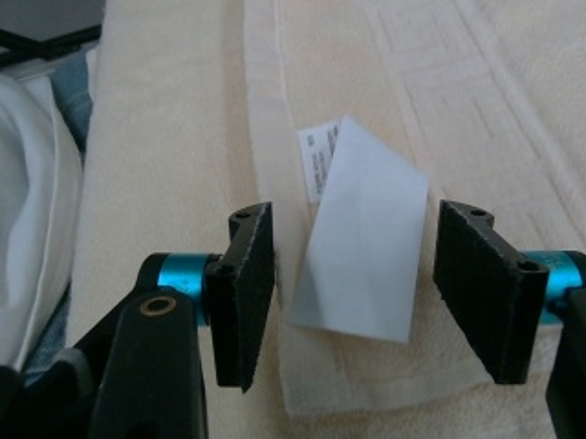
(1) Of the point at (x=160, y=302) and the point at (x=26, y=240), which is a longer way from the camera? Tell me briefly.
Solution: The point at (x=26, y=240), by depth.
(2) how far apart the point at (x=244, y=233) and the point at (x=61, y=256)
Tell me briefly.
Solution: roughly 8.3 in
(3) Determine whether the point at (x=244, y=233) is positioned farther from the camera than the point at (x=54, y=176).
Solution: no
(4) Give me the depth of the point at (x=35, y=172). Tell me briefly.
Solution: 10.3 in, roughly.
(5) Which lies at the greater depth: the point at (x=528, y=278) or the point at (x=61, y=256)? Tell me briefly.
Solution: The point at (x=61, y=256) is farther.
